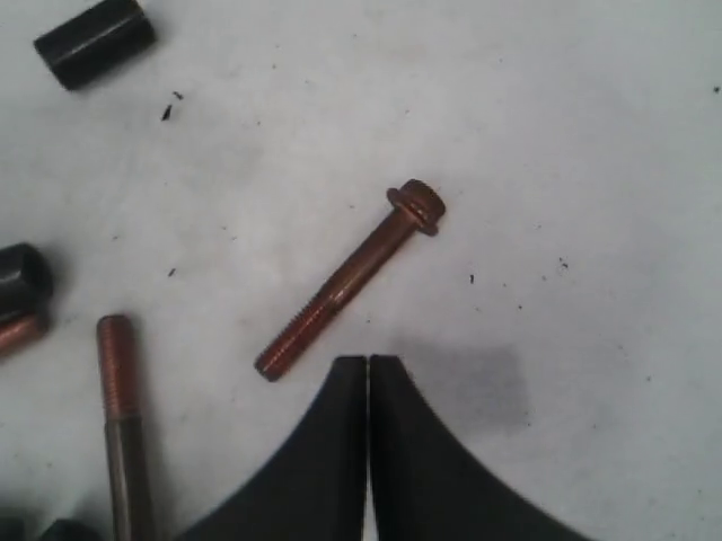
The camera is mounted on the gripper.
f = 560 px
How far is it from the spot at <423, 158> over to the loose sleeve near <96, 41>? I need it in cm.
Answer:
11.1cm
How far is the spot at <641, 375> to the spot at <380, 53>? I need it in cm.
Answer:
13.9cm
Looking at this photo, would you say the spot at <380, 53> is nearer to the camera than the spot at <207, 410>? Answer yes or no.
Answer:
no
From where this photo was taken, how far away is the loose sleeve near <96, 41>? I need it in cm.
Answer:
17.6cm
